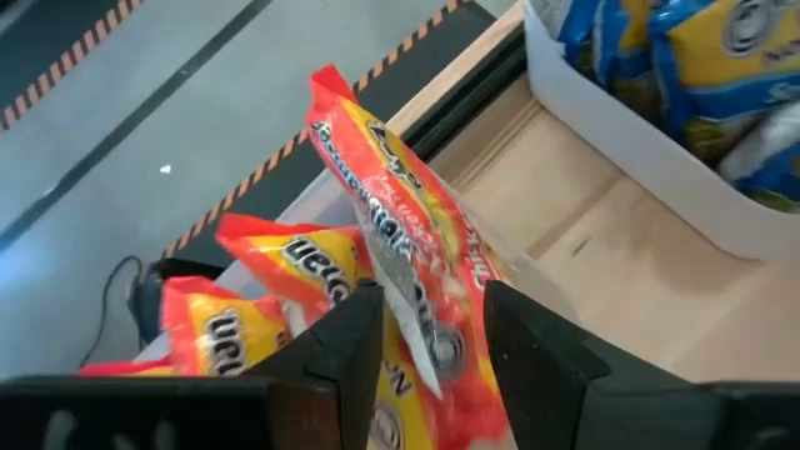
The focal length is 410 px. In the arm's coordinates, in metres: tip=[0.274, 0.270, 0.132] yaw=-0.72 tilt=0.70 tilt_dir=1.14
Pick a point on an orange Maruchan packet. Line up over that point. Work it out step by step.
Orange Maruchan packet: pixel (434, 269)
Going straight down, the gripper lands at: (456, 314)
Error right in the image ≈ -0.007 m
Error up in the image ≈ 0.015 m
Image right, in the arm's axes = (cos(yaw), sin(yaw)) = (cos(-0.72), sin(-0.72)) = (0.752, -0.659)
Image up, in the arm's axes = (-sin(yaw), cos(yaw)) = (0.659, 0.752)
Move = error right * image right + error up * image up = -0.007 * (0.752, -0.659) + 0.015 * (0.659, 0.752) = (0.005, 0.016) m
Target = tip + move = (0.274, 0.270) + (0.005, 0.016) = (0.279, 0.286) m
Distance to move = sqrt(0.005^2 + 0.016^2) = 0.017 m
Lined up already (within 0.02 m)? 0.017 < 0.02, so yes
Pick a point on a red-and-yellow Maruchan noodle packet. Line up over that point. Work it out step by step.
Red-and-yellow Maruchan noodle packet: pixel (226, 330)
Going straight down, the gripper lands at: (456, 314)
Error right in the image ≈ -0.094 m
Error up in the image ≈ -0.004 m
Image right, in the arm's axes = (cos(yaw), sin(yaw)) = (cos(-0.72), sin(-0.72)) = (0.752, -0.659)
Image up, in the arm's axes = (-sin(yaw), cos(yaw)) = (0.659, 0.752)
Move = error right * image right + error up * image up = -0.094 * (0.752, -0.659) + (-0.004) * (0.659, 0.752) = (-0.073, 0.059) m
Target = tip + move = (0.274, 0.270) + (-0.073, 0.059) = (0.201, 0.329) m
Distance to move = sqrt((-0.073)^2 + 0.059^2) = 0.094 m
Lined up already (within 0.02 m)? 0.094 >= 0.02, so no
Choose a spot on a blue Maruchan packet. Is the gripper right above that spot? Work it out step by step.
Blue Maruchan packet: pixel (726, 41)
Going straight down, the gripper lands at: (456, 314)
Error right in the image ≈ 0.109 m
Error up in the image ≈ 0.102 m
Image right, in the arm's axes = (cos(yaw), sin(yaw)) = (cos(-0.72), sin(-0.72)) = (0.752, -0.659)
Image up, in the arm's axes = (-sin(yaw), cos(yaw)) = (0.659, 0.752)
Move = error right * image right + error up * image up = 0.109 * (0.752, -0.659) + 0.102 * (0.659, 0.752) = (0.149, 0.005) m
Target = tip + move = (0.274, 0.270) + (0.149, 0.005) = (0.423, 0.275) m
Distance to move = sqrt(0.149^2 + 0.005^2) = 0.149 m
Lined up (within 0.02 m)? 0.149 >= 0.02, so no
